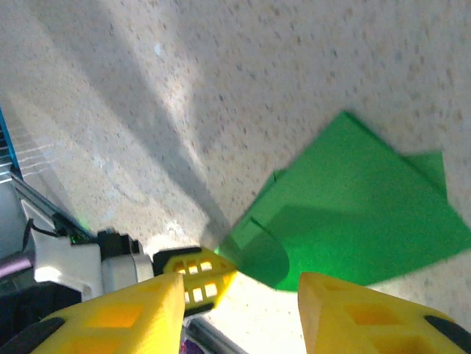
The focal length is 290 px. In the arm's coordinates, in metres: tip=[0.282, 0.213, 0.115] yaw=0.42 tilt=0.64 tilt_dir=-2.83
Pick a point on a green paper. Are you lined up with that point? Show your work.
Green paper: pixel (358, 213)
Where the gripper would land if lowered vertically: (346, 182)
Offset right in the image ≈ 0.010 m
Offset up in the image ≈ -0.017 m
Image right, in the arm's axes = (cos(yaw), sin(yaw)) = (cos(0.42), sin(0.42)) = (0.913, 0.408)
Image up, in the arm's axes = (-sin(yaw), cos(yaw)) = (-0.408, 0.913)
Move = offset right × image right + offset up × image up = 0.010 × (0.913, 0.408) + (-0.017) × (-0.408, 0.913) = (0.016, -0.011) m
Goal = tip + move = (0.282, 0.213) + (0.016, -0.011) = (0.298, 0.202) m
Distance to move = √(0.016² + (-0.011)²) = 0.019 m
Lined up (within 0.02 m)? 0.019 < 0.02, so yes
